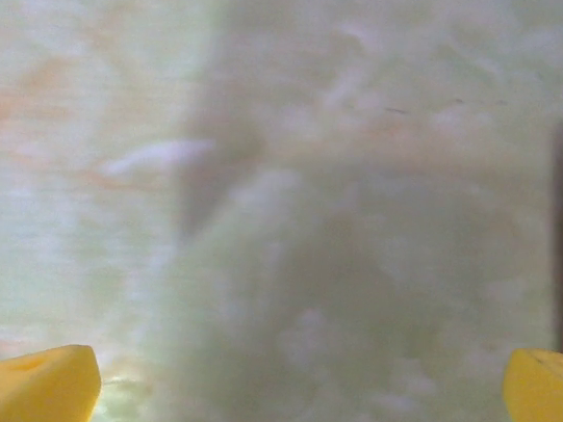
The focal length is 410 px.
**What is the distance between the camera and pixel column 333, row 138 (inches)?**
Approximately 4.4in.

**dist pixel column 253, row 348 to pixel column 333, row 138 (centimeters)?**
6.0cm

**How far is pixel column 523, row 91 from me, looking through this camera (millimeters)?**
The camera is 110mm from pixel column 523, row 91.

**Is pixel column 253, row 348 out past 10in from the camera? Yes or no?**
no

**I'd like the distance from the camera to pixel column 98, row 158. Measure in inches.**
Approximately 4.5in.

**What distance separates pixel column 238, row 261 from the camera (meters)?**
Roughly 0.110m.

